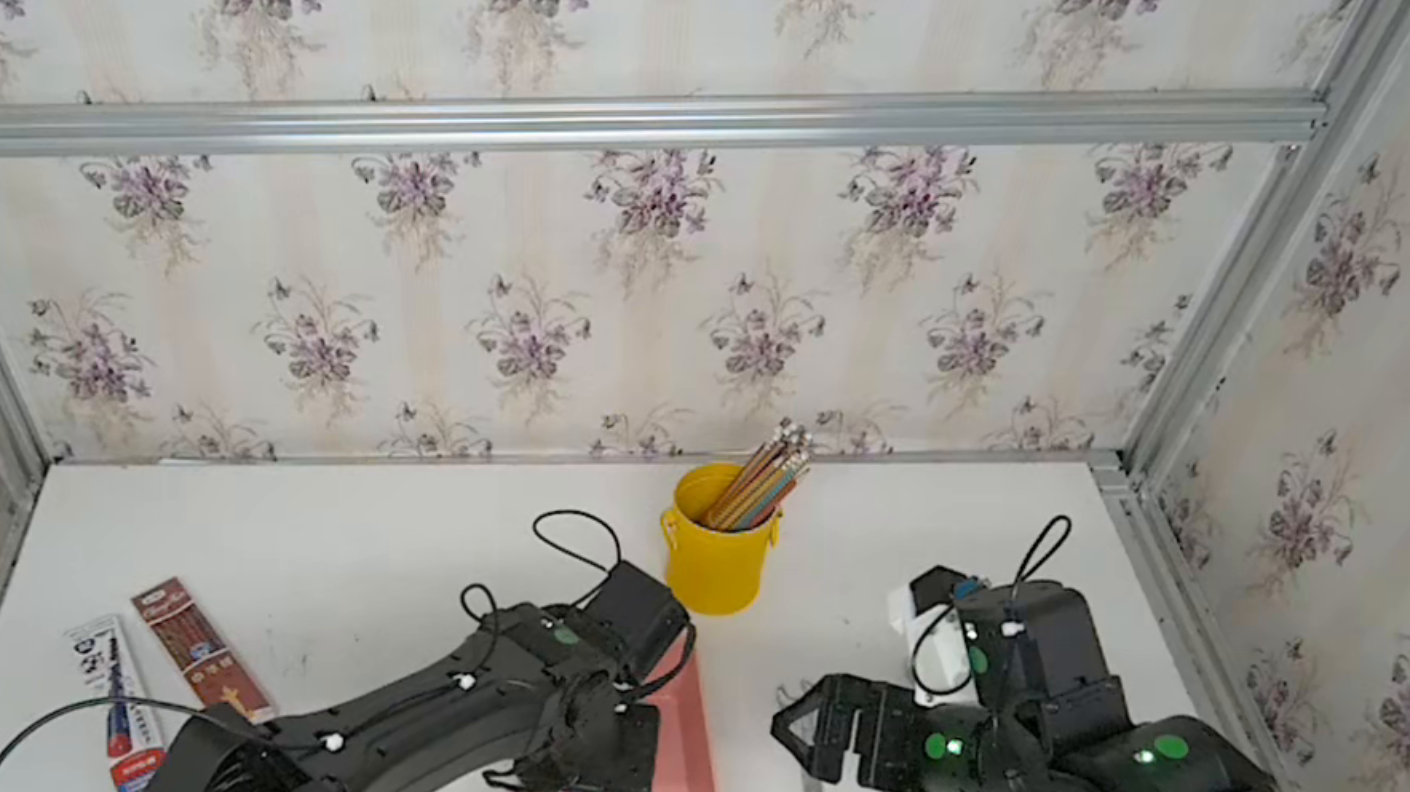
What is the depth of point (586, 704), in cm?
69.0
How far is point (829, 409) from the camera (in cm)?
124.0
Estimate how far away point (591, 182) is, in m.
1.044
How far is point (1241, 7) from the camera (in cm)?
92.3
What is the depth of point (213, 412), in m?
1.215
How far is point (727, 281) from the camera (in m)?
1.116
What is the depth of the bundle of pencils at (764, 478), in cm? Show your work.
True span ≈ 11.3 cm
Endpoints: (730, 531), (799, 424)
Apparent span = √((799 − 730)² + (531 − 424)²) = 127 px
Focal length ≈ 1170 px
Distance = focal length × true span ÷ apparent span = 1170 × 11.3 ÷ 127 = 104.1 cm
